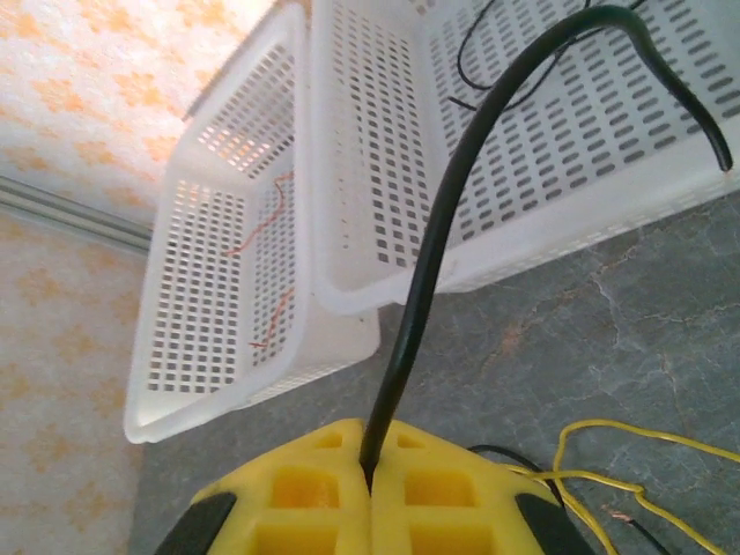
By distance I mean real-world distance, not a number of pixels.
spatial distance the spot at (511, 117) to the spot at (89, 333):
660 mm
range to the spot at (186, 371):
434 mm
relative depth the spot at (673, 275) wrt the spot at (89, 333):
-442 mm
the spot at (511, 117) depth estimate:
322 mm
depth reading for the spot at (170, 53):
480 mm
